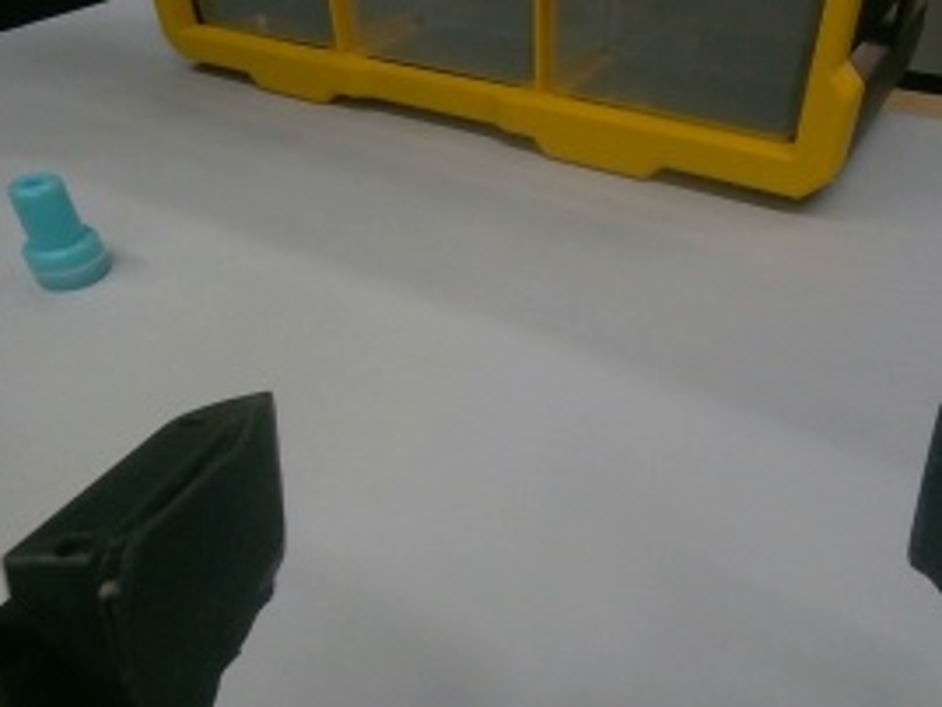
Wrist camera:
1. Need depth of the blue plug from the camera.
approx. 272 mm
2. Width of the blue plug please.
approx. 23 mm
